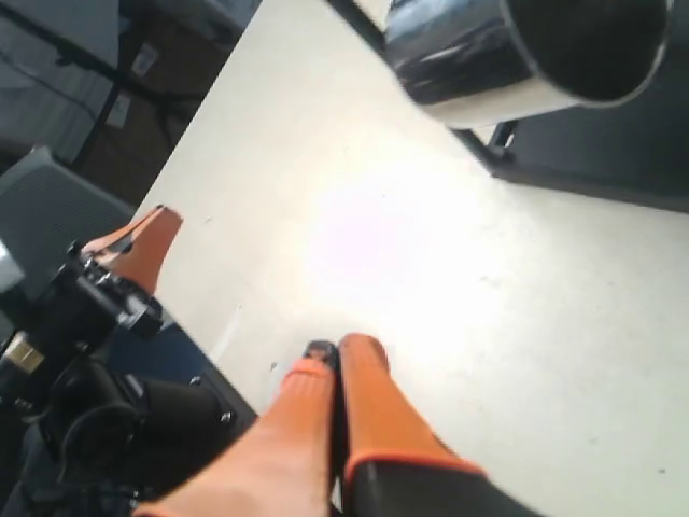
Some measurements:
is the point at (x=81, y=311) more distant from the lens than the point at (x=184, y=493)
Yes.
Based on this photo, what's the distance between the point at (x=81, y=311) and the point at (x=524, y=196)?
It comes to 0.367 m.
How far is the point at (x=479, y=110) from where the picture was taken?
About 0.226 m from the camera.
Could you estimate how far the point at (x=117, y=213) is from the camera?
It's about 1.022 m away.
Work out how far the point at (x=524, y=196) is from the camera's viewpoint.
Depth: 0.448 m.
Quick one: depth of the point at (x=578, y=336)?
Depth: 0.376 m.
